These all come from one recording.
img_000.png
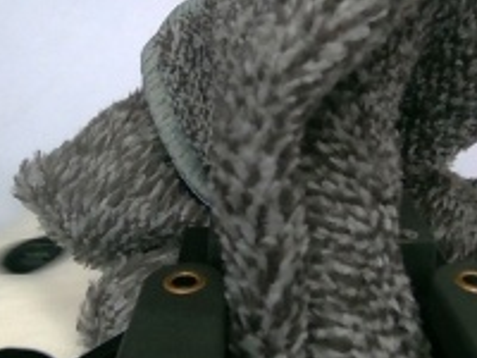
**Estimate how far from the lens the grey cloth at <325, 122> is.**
73 mm

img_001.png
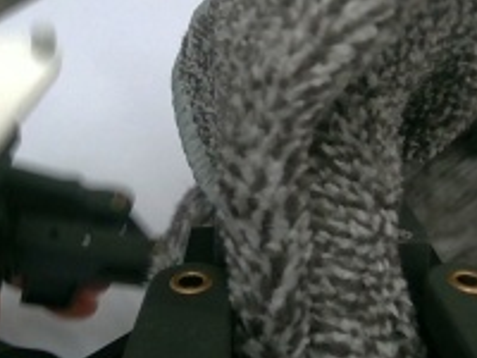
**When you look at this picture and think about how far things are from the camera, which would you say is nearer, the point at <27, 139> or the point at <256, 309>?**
the point at <256, 309>

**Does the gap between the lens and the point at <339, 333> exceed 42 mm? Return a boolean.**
true

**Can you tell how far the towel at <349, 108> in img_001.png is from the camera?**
76 mm

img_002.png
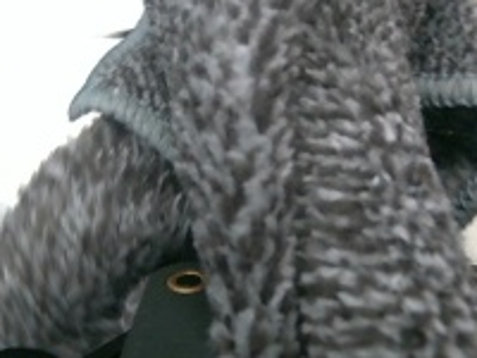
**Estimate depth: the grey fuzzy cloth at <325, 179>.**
65 mm

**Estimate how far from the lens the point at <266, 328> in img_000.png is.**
68 mm

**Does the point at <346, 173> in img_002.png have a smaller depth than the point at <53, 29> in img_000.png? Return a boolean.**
true

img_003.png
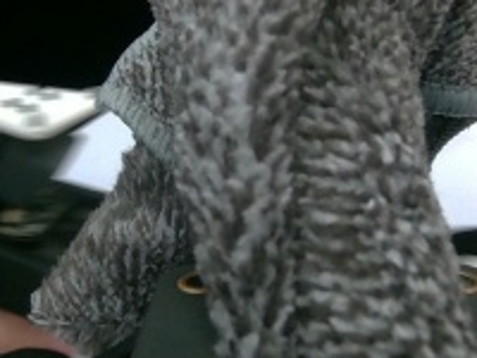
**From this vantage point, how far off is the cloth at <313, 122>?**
65 mm

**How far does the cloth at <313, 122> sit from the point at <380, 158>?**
10 mm

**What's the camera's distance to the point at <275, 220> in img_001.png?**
70 mm

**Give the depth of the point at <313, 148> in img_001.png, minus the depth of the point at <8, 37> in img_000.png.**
-309 mm

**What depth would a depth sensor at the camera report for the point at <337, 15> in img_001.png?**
66 mm

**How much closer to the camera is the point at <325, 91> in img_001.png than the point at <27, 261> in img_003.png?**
146 mm

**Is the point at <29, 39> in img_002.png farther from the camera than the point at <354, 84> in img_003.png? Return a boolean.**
true

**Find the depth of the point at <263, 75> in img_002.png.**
64 mm

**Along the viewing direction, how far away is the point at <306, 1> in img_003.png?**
63 mm

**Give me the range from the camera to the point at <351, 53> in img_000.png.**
67 mm

